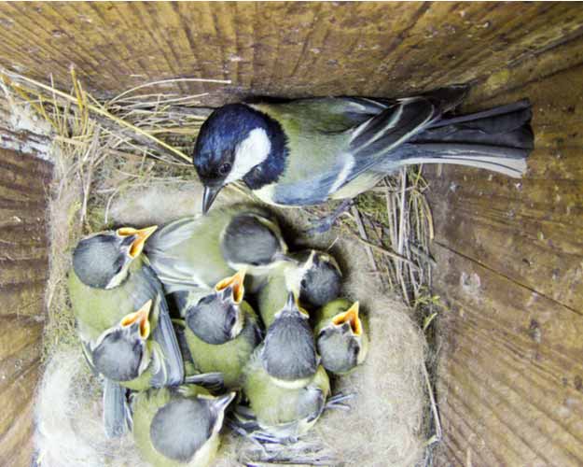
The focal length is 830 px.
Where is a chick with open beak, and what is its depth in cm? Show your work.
Location: (220, 328)
Opposite edges: (215, 286), (229, 388)
Size in the image = sqrt((229 - 215)**2 + (388 - 286)**2) = 103 px
Real size ~ 4.3 cm
Distance from the camera = focal length * real size / size in the image = 830 * 4.3 / 103 = 34.7 cm
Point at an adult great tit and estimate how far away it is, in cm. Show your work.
Location: (352, 144)
Opposite edges: (192, 158), (531, 130)
Size in the image = sqrt((531 - 192)**2 + (158 - 130)**2) = 340 px
Real size ~ 12.9 cm
Distance from the camera = focal length * real size / size in the image = 830 * 12.9 / 340 = 31.5 cm
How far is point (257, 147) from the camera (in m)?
0.324
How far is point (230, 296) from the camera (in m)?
0.341
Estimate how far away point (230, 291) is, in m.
0.342
